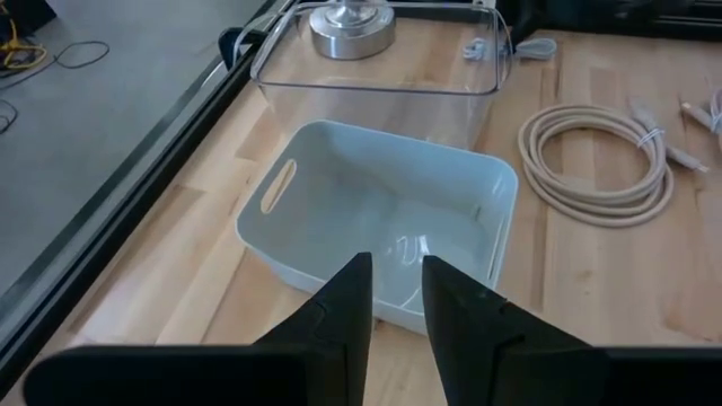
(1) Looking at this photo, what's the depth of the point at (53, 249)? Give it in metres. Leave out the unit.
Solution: 1.608
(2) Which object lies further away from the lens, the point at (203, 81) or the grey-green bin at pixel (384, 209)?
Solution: point at (203, 81)
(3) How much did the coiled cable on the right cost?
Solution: Can't tell from the photo.
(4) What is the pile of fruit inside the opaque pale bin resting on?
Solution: There is no fruit in the pale bin; it is empty.
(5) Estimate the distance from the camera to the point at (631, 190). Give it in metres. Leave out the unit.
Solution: 0.348
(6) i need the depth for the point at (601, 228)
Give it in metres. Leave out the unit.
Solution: 0.336
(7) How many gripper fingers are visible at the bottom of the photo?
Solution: Two fingers.
